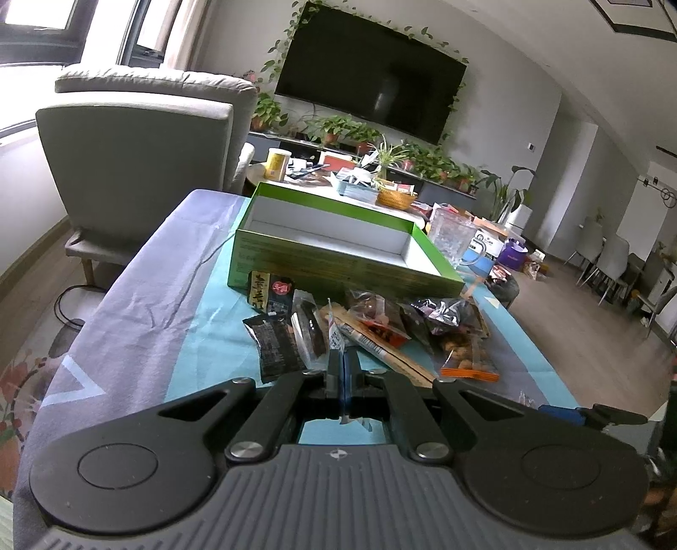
Q1. does the spot at (160, 158) sit further than 2 metres away from the lens
Yes or no?
A1. No

Q2. Tell me the distance from the camera to the green box located at (339, 265).
A2. 0.35 metres

Q3. Find the distance between the grey armchair located at (140, 140) and the camera.
A3. 0.58 metres

Q4. What's the depth to the spot at (401, 142)?
A4. 2.76 metres

Q5. The spot at (289, 410) and the spot at (600, 305): which one is nearer to the camera?
A5. The spot at (289, 410)

Q6. Checking: how far is the spot at (338, 64) from my camera right now?
A6. 2.26 metres

